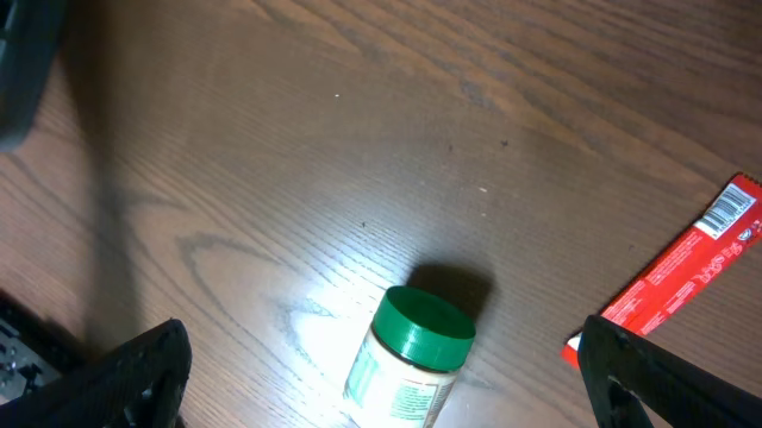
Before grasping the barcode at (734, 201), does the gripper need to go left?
no
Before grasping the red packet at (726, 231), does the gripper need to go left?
no
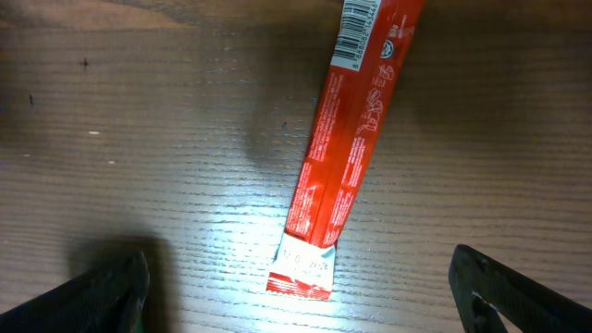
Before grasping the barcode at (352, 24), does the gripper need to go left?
no
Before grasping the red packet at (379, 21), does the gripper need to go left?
no
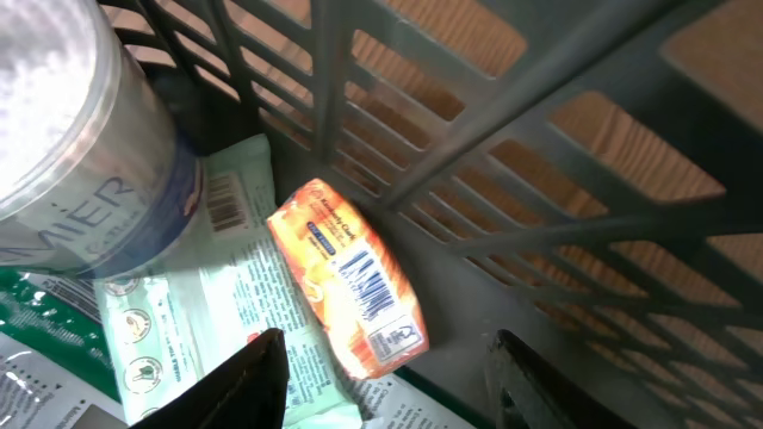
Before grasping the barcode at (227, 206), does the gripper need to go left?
yes
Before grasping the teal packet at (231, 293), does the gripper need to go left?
yes
